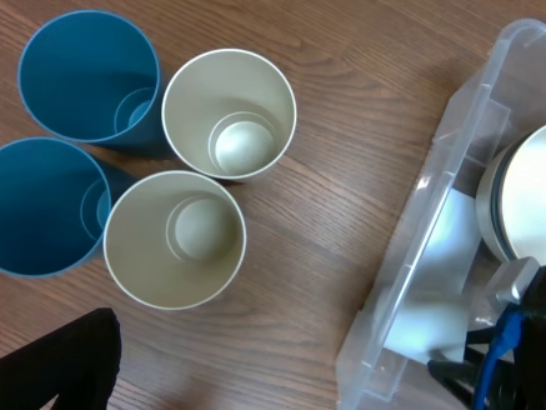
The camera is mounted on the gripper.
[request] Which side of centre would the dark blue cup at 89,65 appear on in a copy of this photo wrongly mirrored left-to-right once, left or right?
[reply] right
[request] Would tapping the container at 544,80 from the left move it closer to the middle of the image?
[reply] no
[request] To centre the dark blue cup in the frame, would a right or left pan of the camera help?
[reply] left
